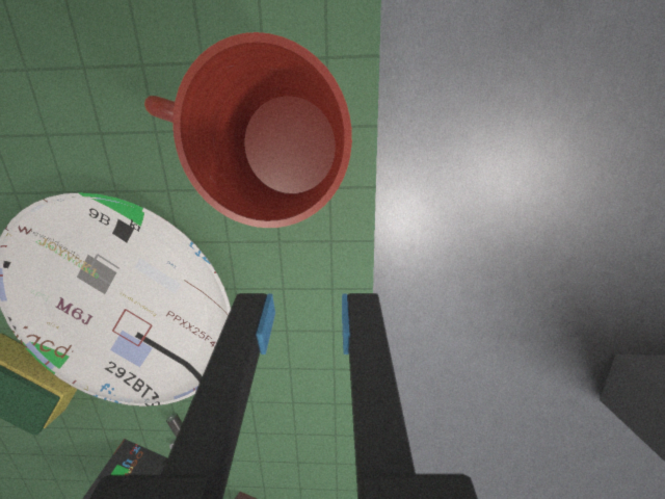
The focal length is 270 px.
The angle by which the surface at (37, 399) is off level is 1°.
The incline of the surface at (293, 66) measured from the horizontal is 86°.
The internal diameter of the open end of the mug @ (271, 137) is 76 millimetres.
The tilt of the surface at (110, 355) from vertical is 90°.
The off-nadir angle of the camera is 18°.
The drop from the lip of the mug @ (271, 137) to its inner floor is 67 millimetres.
